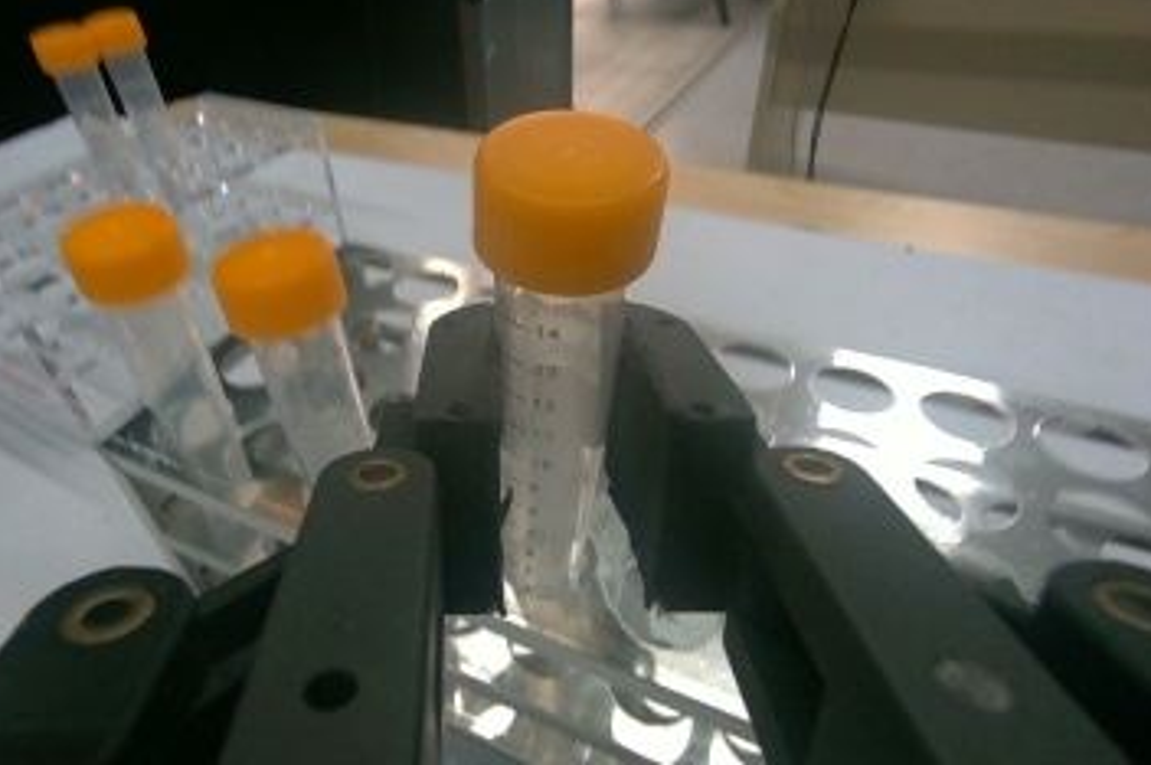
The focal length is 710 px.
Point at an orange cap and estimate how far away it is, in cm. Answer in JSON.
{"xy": [564, 210], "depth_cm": 6.2}
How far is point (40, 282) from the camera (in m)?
0.236
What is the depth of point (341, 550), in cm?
6.0
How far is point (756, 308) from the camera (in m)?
0.312
